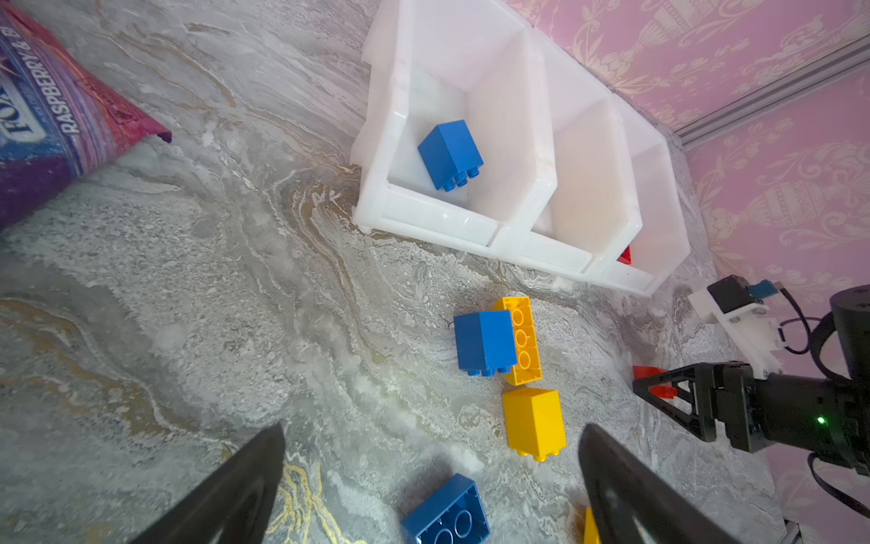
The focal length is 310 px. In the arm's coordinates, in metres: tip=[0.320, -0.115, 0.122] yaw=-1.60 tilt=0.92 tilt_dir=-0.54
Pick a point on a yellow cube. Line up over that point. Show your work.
Yellow cube: at (533, 409)
Going straight down, the gripper lands at: (333, 405)
Error right in the picture ≈ 0.138 m
Error up in the picture ≈ -0.008 m
Picture right, in the arm's axes = (cos(yaw), sin(yaw)) = (cos(-1.60), sin(-1.60)) = (-0.029, -1.000)
Picture up, in the arm's axes = (-sin(yaw), cos(yaw)) = (1.000, -0.029)
Move = error right × picture right + error up × picture up = 0.138 × (-0.029, -1.000) + (-0.008) × (1.000, -0.029) = (-0.012, -0.138) m
Goal = tip + move = (0.320, -0.115) + (-0.012, -0.138) = (0.308, -0.253) m
Length of the move = √((-0.012)² + (-0.138)²) = 0.139 m
Lined up before the move (within 0.02 m)? 0.139 ≥ 0.02, so no
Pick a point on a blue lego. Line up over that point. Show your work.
Blue lego: at (448, 150)
Going straight down, the gripper lands at: (333, 405)
Error right in the picture ≈ 0.062 m
Error up in the picture ≈ 0.170 m
Picture right, in the arm's axes = (cos(yaw), sin(yaw)) = (cos(-1.60), sin(-1.60)) = (-0.029, -1.000)
Picture up, in the arm's axes = (-sin(yaw), cos(yaw)) = (1.000, -0.029)
Move = error right × picture right + error up × picture up = 0.062 × (-0.029, -1.000) + 0.170 × (1.000, -0.029) = (0.168, -0.067) m
Goal = tip + move = (0.320, -0.115) + (0.168, -0.067) = (0.488, -0.182) m
Length of the move = √(0.168² + (-0.067)²) = 0.181 m
Lined up before the move (within 0.02 m)? 0.181 ≥ 0.02, so no
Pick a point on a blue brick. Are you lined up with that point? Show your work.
Blue brick: at (485, 329)
Going straight down, the gripper lands at: (333, 405)
Error right in the picture ≈ 0.095 m
Error up in the picture ≈ 0.044 m
Picture right, in the arm's axes = (cos(yaw), sin(yaw)) = (cos(-1.60), sin(-1.60)) = (-0.029, -1.000)
Picture up, in the arm's axes = (-sin(yaw), cos(yaw)) = (1.000, -0.029)
Move = error right × picture right + error up × picture up = 0.095 × (-0.029, -1.000) + 0.044 × (1.000, -0.029) = (0.041, -0.096) m
Goal = tip + move = (0.320, -0.115) + (0.041, -0.096) = (0.361, -0.211) m
Length of the move = √(0.041² + (-0.096)²) = 0.104 m
Lined up (within 0.02 m)? 0.104 ≥ 0.02, so no
